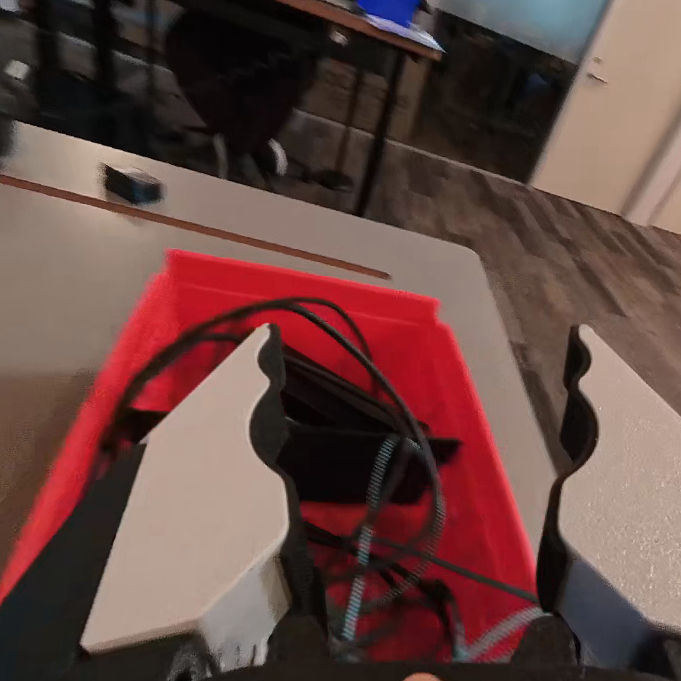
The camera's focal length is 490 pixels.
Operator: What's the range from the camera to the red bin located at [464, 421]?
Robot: It's about 31.6 cm away.
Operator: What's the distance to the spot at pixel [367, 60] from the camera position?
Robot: Its depth is about 163.8 cm.
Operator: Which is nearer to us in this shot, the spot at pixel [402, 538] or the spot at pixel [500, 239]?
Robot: The closer one is the spot at pixel [402, 538].
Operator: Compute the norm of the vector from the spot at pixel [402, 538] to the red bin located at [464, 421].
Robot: ~9.7 cm
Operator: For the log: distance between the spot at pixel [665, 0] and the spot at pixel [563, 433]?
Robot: Just about 446.9 cm.
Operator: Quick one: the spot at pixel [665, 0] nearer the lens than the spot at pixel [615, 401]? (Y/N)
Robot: N
